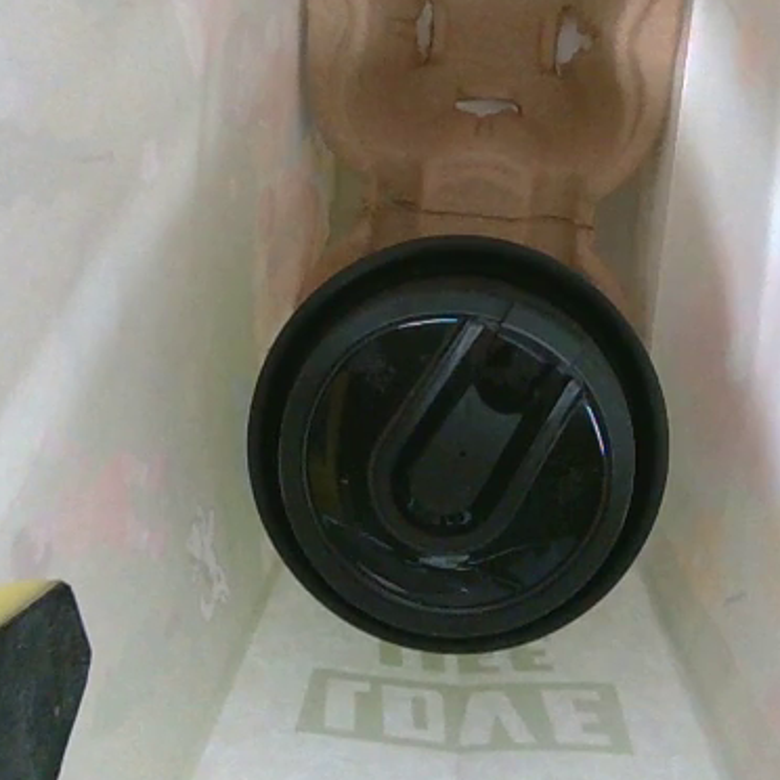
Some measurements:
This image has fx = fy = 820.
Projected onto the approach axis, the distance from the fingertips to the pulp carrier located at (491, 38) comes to 21 centimetres.
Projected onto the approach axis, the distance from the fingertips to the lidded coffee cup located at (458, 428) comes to 6 centimetres.
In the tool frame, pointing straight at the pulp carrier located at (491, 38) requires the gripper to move up.
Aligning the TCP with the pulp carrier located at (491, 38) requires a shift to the right.
